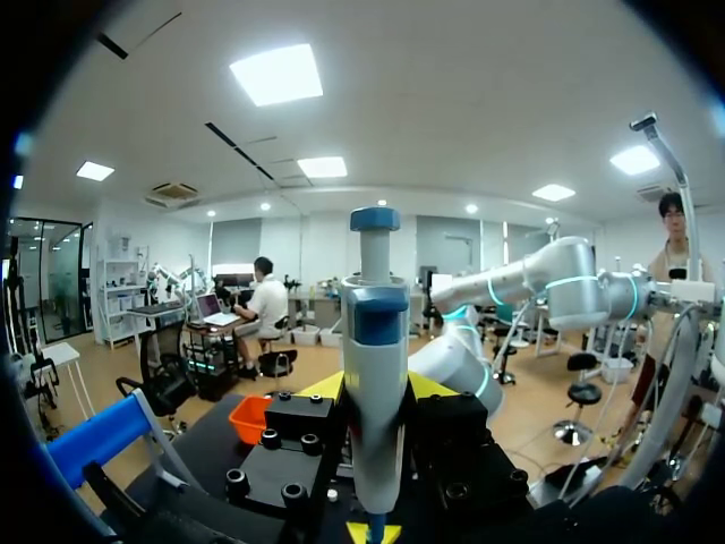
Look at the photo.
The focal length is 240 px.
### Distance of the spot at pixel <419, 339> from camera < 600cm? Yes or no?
Yes.

